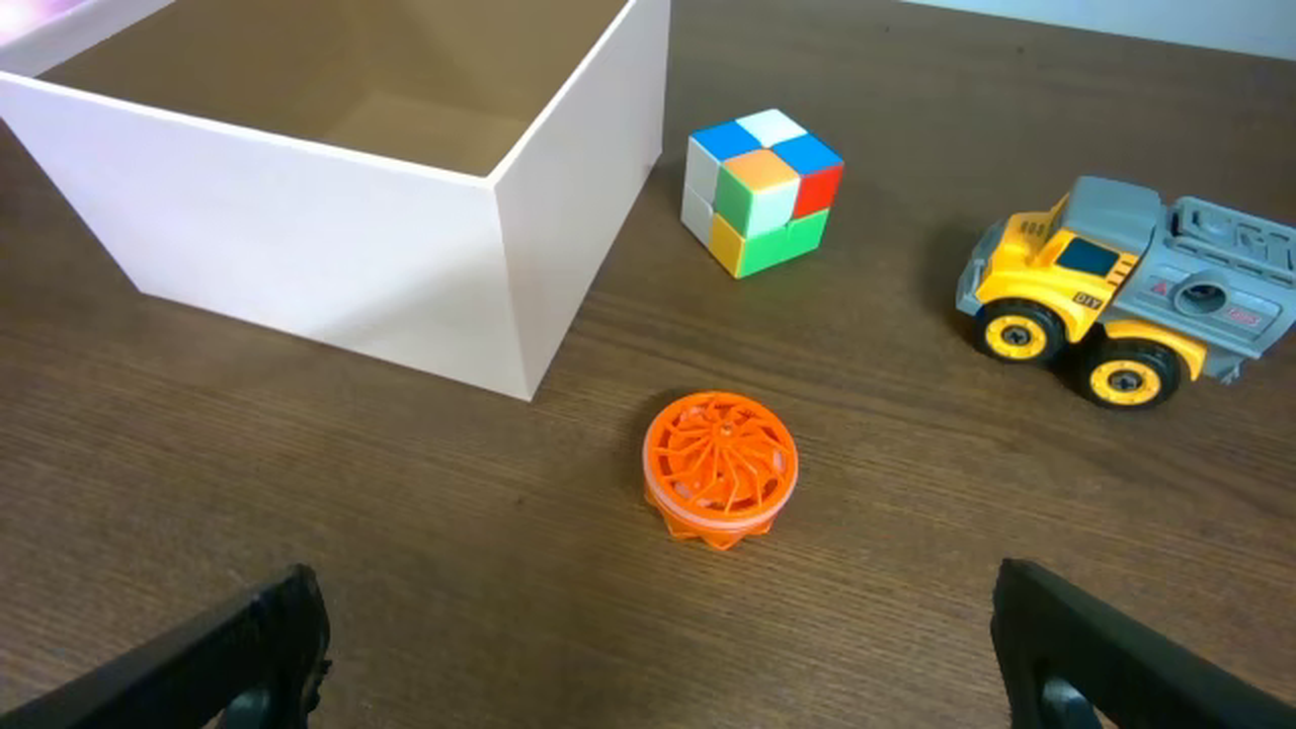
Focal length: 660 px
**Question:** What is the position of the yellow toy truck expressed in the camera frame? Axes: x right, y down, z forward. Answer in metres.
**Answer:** (0.189, -0.031, 0.232)

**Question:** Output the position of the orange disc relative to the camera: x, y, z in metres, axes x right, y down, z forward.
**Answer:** (0.025, 0.028, 0.222)

